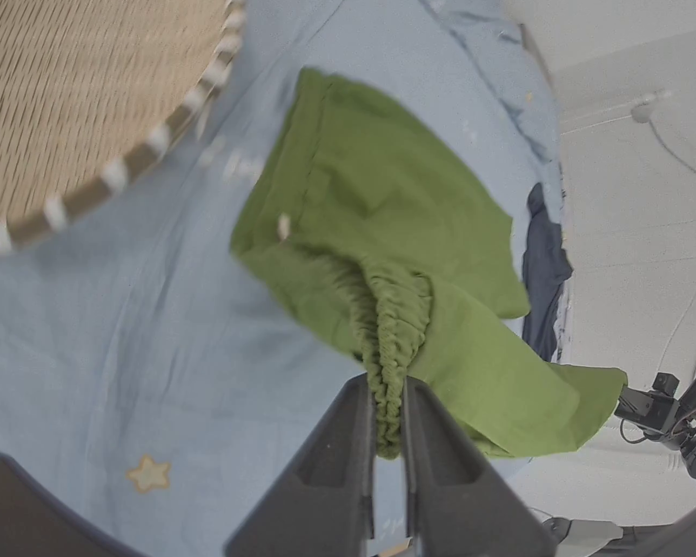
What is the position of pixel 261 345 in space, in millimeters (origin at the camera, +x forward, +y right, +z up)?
(221, -69, -54)

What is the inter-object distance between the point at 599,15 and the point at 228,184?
1893mm

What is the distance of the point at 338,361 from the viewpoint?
26.6cm

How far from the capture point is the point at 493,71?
1.573 feet

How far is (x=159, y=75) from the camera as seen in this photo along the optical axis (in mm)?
143

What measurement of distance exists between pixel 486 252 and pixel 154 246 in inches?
17.27

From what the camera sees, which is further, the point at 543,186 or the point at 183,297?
the point at 543,186

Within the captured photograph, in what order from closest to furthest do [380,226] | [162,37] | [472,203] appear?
[162,37] → [380,226] → [472,203]

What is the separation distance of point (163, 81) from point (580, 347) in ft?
3.777

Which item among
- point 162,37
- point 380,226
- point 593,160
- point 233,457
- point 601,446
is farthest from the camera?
point 593,160

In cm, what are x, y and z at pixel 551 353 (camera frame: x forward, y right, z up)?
(63.9, 54.2, -22.5)

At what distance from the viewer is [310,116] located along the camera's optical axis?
0.220m

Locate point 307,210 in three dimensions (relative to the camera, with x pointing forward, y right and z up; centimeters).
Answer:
(21.7, -3.3, 5.3)

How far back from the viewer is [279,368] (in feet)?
0.755

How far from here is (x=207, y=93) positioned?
119 mm

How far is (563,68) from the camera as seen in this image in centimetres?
105.4

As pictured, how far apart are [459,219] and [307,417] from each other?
1.010 ft

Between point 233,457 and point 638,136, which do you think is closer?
point 233,457

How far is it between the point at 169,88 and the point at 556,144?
1020 mm

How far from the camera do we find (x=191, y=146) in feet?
0.581

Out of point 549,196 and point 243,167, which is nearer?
point 243,167

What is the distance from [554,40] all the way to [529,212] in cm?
133.1

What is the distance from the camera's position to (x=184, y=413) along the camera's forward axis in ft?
0.603
